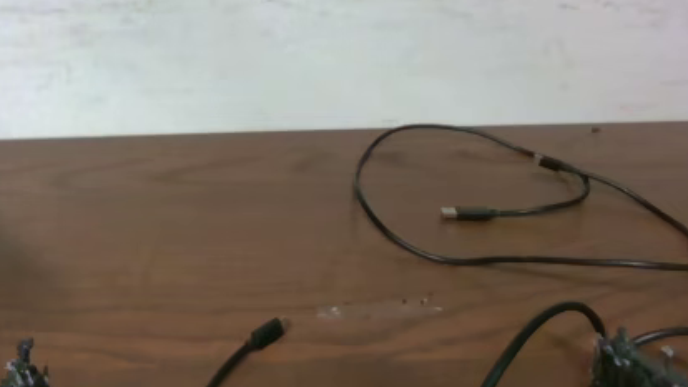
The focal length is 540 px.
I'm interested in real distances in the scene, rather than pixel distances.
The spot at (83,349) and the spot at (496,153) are 421 mm apart.
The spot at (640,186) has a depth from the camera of 507 mm.
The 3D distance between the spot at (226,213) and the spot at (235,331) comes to 143 mm.
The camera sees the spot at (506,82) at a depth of 609 mm.
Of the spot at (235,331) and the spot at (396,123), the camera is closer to the spot at (235,331).
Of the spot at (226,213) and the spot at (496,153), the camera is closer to the spot at (226,213).
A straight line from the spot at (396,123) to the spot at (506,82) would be 126 mm long.
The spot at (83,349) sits 316 mm from the camera.
